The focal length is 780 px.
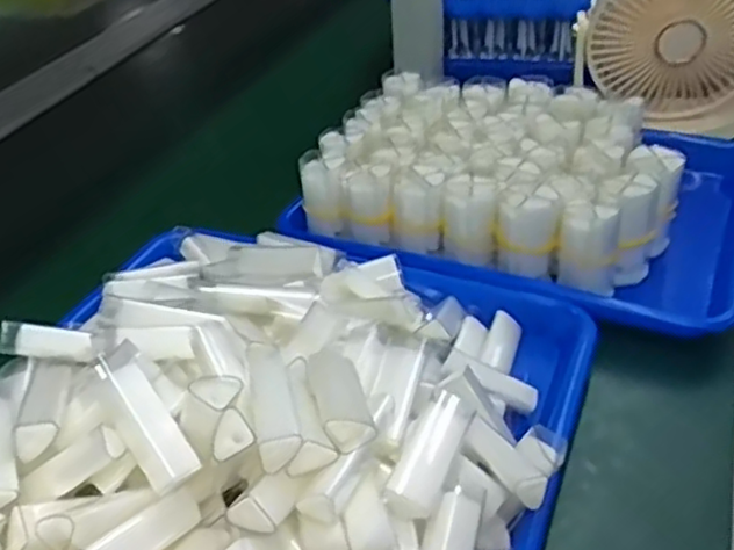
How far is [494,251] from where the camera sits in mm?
549

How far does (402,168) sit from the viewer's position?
0.560m

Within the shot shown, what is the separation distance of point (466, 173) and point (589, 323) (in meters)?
0.134

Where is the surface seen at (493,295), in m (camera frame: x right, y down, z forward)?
(0.084, 0.014, 0.523)

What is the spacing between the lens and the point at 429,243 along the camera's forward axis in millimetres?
555

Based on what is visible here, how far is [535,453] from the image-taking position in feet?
1.205

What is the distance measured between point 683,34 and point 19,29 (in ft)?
4.767

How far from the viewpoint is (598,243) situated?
504 mm

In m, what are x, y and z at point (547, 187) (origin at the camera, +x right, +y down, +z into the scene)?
(0.118, -0.058, 0.517)

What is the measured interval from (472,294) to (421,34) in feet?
1.067

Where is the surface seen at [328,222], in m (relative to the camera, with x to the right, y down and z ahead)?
(-0.029, -0.039, 0.583)

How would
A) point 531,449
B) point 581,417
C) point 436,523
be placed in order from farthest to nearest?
point 581,417 > point 531,449 > point 436,523

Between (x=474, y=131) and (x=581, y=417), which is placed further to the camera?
(x=474, y=131)

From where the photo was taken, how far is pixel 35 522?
0.304 meters

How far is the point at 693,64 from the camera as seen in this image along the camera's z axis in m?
0.660

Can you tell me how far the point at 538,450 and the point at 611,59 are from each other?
1.429 feet

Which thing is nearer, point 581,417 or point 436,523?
point 436,523

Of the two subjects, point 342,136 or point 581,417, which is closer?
point 581,417

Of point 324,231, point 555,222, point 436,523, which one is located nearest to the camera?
point 436,523

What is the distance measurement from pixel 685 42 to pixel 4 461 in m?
0.581

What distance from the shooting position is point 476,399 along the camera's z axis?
405 mm

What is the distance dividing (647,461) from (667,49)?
1.219 ft

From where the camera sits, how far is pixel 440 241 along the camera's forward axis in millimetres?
551
